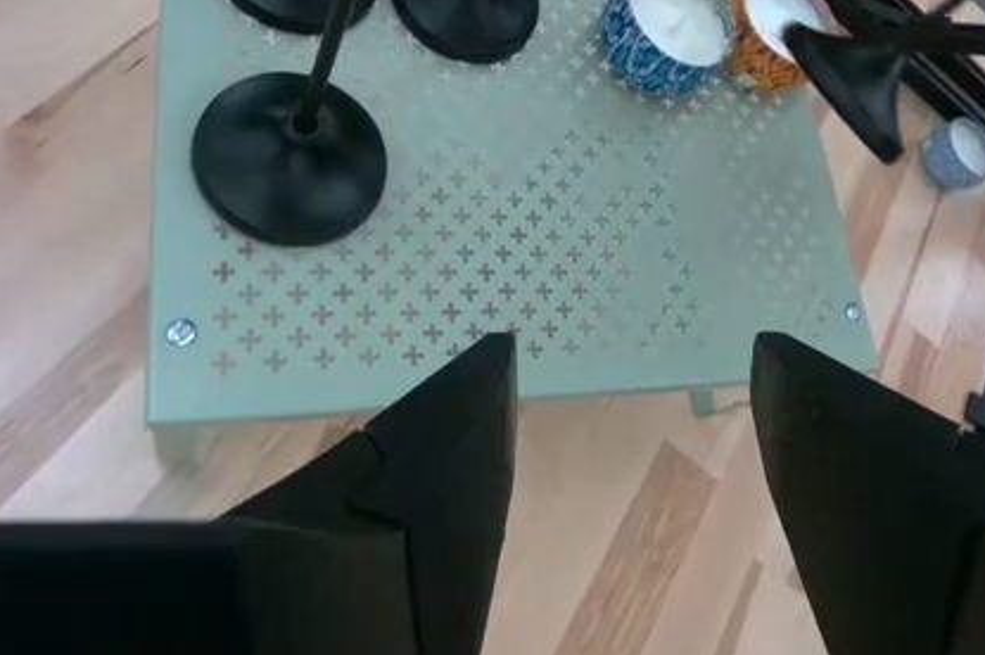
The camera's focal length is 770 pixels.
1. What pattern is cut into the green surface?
It has rows of small plus-shaped holes.
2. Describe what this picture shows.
A view past two black gripper fingers shows a pale green metal table on a wood floor, with round black stands and small patterned cups with white contents on it.
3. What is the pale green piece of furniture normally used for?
Holding things on top
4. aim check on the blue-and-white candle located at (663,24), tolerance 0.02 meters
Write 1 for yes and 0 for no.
0
